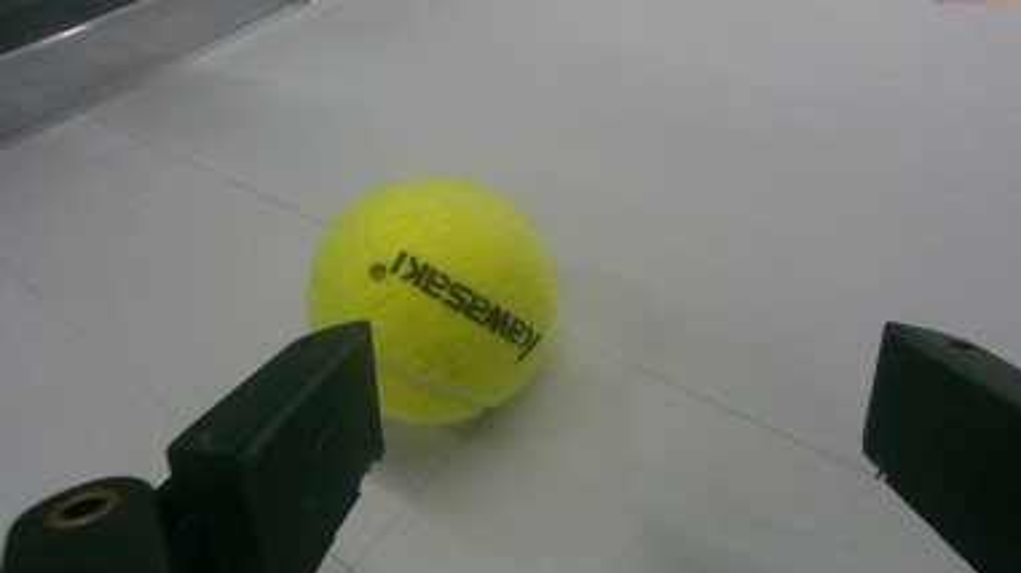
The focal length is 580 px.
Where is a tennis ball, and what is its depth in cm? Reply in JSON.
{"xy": [432, 269], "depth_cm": 13.4}
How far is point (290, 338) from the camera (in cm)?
20.8
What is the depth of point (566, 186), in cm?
24.9
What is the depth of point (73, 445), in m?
0.189
